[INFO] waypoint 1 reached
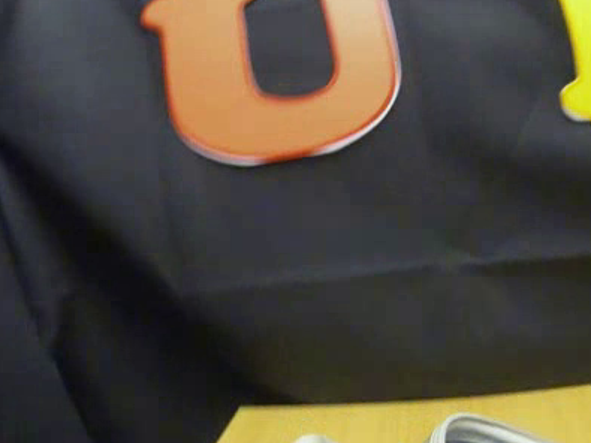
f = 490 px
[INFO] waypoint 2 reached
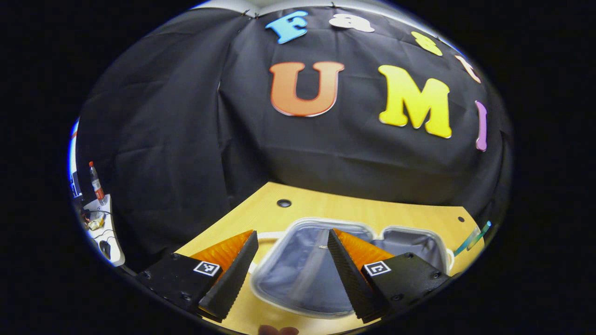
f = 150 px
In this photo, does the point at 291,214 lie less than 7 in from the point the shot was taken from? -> no
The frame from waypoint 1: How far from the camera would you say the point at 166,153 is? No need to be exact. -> 22 in
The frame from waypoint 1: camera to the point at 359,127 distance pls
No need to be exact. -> 20 in
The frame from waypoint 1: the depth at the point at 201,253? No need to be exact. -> 22 in
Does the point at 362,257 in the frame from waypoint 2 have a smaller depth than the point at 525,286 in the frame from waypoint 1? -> yes
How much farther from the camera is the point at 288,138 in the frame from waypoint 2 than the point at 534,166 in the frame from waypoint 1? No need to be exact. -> 3 in
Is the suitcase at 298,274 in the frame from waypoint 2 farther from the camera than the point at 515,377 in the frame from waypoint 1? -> no
